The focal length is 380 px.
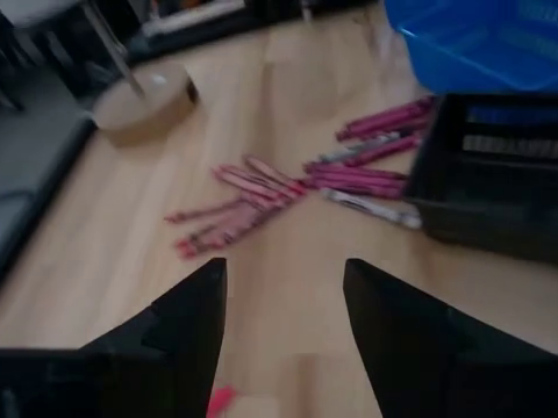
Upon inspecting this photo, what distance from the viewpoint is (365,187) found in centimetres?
30.9

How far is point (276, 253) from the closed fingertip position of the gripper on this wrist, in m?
0.19

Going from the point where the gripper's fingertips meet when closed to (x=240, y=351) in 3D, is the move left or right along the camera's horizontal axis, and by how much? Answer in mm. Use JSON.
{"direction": "left", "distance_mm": 29}

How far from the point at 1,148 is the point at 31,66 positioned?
1384 mm

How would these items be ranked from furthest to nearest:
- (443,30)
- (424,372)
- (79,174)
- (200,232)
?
(79,174) > (443,30) > (200,232) > (424,372)

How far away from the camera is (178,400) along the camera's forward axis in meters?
0.06

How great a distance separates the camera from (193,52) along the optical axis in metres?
0.61

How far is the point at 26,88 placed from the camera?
3.42 m

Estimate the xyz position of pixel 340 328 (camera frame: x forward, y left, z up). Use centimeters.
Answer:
(24.3, -3.9, -7.6)

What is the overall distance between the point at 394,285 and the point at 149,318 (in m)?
0.05

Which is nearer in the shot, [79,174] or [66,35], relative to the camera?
[79,174]

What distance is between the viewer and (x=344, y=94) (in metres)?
0.41

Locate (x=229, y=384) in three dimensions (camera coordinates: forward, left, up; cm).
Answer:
(23.6, 3.2, -11.2)

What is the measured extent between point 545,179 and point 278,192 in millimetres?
198

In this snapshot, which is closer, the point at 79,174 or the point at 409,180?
the point at 409,180

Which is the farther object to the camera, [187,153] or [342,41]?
[342,41]

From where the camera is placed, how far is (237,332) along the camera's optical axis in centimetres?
26.0

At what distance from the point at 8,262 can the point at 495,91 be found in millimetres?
464

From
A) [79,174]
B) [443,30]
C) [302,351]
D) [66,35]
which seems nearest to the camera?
[302,351]

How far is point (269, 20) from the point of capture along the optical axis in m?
0.59

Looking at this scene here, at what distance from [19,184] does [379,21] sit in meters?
2.48

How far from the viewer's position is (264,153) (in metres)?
0.39

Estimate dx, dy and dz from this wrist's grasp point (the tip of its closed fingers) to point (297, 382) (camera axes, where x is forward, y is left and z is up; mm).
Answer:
(118, -8, -85)

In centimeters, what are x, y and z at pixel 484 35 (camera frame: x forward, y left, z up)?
(39.0, -20.6, 17.5)

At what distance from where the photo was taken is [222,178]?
0.37 metres

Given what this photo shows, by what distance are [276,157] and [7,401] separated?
0.35 metres

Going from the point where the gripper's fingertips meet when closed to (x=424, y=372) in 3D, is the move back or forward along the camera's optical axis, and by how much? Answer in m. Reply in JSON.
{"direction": "back", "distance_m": 0.042}
